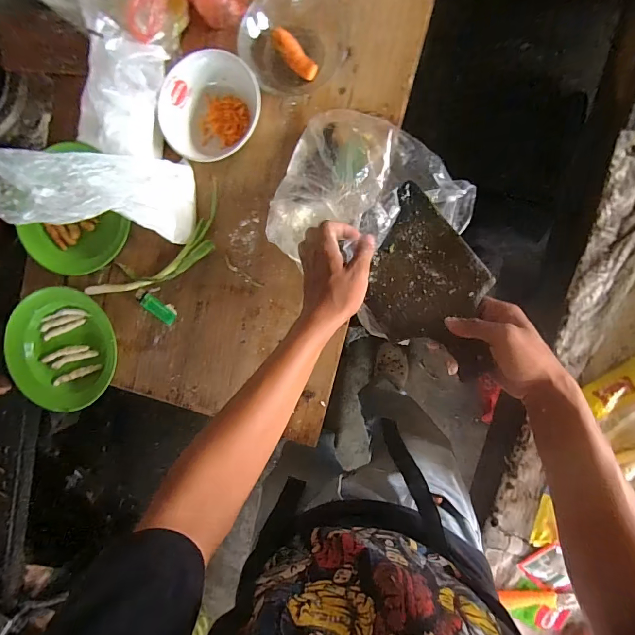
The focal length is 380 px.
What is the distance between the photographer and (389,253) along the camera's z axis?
0.506 m

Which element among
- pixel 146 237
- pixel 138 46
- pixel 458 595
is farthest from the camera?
pixel 146 237

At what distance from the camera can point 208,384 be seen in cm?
65.7

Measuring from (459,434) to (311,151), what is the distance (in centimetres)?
112.6

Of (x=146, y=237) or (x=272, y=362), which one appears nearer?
(x=272, y=362)

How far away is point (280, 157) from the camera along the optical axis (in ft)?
2.075

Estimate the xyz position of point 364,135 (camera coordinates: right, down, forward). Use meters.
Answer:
(0.068, -0.264, 0.574)

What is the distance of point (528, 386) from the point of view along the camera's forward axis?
404 millimetres

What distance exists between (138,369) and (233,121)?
44.5 cm

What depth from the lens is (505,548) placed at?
605 mm

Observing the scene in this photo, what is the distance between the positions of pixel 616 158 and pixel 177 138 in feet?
2.161

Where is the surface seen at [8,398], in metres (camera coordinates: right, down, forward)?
(-0.860, 0.225, 1.046)

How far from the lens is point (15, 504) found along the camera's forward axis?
1.070 m

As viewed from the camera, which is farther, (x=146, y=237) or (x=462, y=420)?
(x=462, y=420)

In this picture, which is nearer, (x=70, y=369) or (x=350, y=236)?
(x=350, y=236)

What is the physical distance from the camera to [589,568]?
1.155ft

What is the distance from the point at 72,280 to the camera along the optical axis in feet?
2.229

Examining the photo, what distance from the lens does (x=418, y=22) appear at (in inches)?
23.44

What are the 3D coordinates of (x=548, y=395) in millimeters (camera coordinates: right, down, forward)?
(237, 81, 393)

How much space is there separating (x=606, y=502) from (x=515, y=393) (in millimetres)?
124

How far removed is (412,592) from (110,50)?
70.3 centimetres

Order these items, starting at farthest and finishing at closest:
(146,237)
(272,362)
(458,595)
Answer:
(146,237), (272,362), (458,595)

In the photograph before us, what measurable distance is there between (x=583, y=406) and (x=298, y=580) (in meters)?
0.314
